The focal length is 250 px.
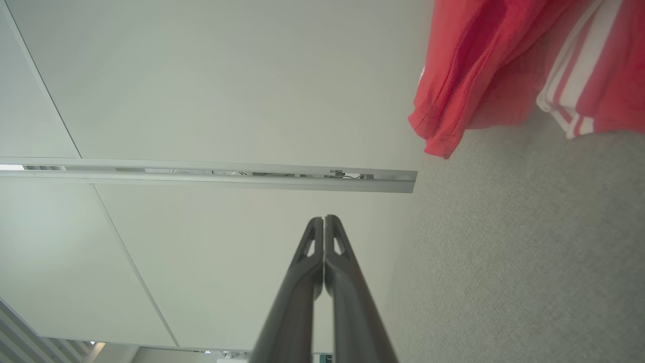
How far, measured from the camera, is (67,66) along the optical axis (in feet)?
1.923

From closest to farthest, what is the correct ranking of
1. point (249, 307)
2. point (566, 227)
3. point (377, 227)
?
point (566, 227) < point (377, 227) < point (249, 307)

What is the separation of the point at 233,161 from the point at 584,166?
0.713 metres

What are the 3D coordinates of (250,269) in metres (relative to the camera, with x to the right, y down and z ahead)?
(-0.263, 0.248, 0.904)

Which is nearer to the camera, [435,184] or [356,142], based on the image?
[435,184]

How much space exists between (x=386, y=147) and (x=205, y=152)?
1.661 feet

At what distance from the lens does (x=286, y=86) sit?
23.98 inches

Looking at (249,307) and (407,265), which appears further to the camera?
(249,307)

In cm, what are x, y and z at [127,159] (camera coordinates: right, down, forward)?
(-57.2, -12.2, 71.3)

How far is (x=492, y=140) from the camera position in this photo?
20.5 cm

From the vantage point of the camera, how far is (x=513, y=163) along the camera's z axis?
0.179 metres

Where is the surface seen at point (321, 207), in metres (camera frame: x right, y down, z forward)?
(-0.004, 0.019, 0.774)

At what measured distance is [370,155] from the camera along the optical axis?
27.45 inches

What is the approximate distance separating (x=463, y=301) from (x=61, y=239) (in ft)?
4.082

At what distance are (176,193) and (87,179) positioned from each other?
0.896 ft

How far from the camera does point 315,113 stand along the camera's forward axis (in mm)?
641

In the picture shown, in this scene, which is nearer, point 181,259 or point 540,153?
point 540,153

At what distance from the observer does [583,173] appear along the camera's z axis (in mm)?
128

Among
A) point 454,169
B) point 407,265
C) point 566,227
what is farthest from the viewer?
point 407,265

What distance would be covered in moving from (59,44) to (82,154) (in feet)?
0.955

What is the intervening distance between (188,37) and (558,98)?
692mm

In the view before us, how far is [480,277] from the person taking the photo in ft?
0.686

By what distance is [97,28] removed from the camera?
0.546 metres
